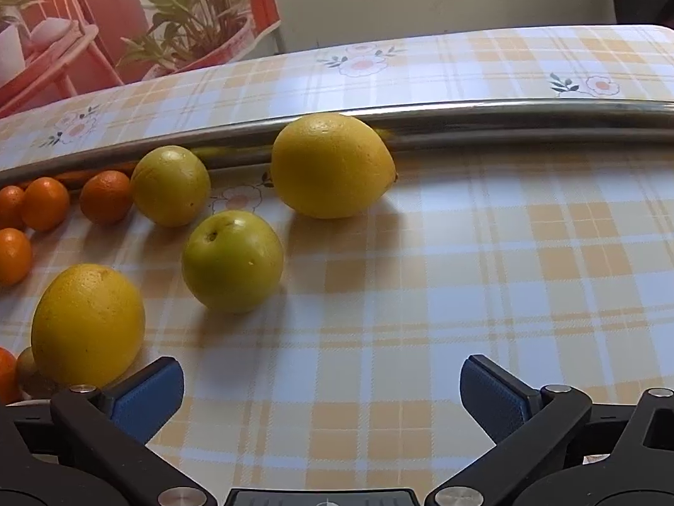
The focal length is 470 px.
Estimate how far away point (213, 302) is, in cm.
20.9
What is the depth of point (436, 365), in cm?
18.9
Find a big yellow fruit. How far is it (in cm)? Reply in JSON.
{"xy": [89, 322], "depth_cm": 18.5}
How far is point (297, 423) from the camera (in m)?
0.185
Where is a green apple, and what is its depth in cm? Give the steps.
Pixel: (234, 259)
Edges: (193, 294), (272, 228)
Apparent span = √((272 - 193)² + (294 - 228)²) = 103 px
Real span ≈ 4.7 cm
Depth = focal length × real span / apparent span = 470 × 4.7 / 103 = 21.4 cm
